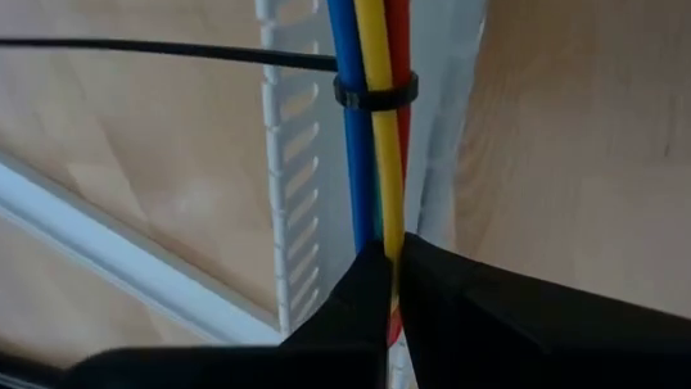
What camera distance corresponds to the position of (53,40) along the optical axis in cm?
18.6

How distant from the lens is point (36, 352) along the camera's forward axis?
416 mm

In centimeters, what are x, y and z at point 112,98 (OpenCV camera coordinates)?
(-10.7, -4.4, 19.2)

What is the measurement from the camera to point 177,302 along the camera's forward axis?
26.3cm

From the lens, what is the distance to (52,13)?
17.8cm

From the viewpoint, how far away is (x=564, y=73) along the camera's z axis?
4.67 inches

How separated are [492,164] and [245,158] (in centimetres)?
10.2

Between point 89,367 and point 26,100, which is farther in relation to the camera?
point 26,100

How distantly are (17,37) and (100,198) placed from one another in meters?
0.088

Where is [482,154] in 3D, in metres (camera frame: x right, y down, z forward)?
(0.047, -0.014, 0.141)

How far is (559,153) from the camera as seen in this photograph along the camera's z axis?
0.131 m

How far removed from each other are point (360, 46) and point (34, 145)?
0.237 metres

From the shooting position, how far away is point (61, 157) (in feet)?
0.757

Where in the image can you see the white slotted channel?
(281, 171)

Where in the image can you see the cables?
(373,144)

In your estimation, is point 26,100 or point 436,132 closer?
point 436,132

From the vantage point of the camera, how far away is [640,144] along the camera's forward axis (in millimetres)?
121

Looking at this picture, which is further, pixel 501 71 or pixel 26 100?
pixel 26 100

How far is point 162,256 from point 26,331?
0.262 m
